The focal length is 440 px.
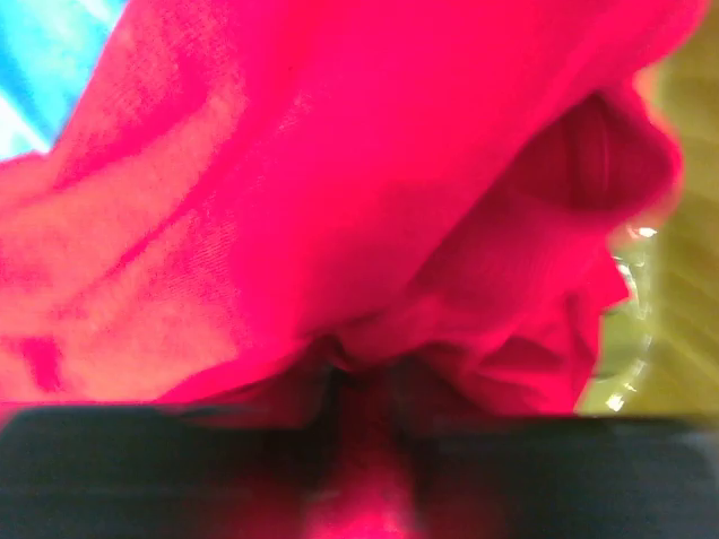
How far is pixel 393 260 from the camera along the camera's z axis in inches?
4.25

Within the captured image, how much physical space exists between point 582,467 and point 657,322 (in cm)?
16.7

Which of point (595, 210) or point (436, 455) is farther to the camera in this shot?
point (595, 210)

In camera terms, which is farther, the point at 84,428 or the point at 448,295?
the point at 448,295

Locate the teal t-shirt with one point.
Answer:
(44, 55)

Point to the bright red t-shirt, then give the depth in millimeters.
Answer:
[338,225], 104 millimeters

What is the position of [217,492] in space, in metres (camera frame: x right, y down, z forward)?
(-0.011, 0.017, 0.033)

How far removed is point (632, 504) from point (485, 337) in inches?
3.59

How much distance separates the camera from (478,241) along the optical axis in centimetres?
11.6

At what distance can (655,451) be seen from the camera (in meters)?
0.031

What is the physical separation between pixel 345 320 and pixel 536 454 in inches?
3.26

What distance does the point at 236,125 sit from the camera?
3.94 inches

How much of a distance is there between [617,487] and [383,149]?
81 mm

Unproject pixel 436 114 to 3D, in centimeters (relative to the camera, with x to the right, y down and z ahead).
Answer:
(1.7, -3.4, 9.7)

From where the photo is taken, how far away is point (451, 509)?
0.044 metres

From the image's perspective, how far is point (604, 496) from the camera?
29mm

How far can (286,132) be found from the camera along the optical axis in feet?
0.322

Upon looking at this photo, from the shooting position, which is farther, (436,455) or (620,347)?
(620,347)

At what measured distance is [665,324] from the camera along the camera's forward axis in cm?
16.3
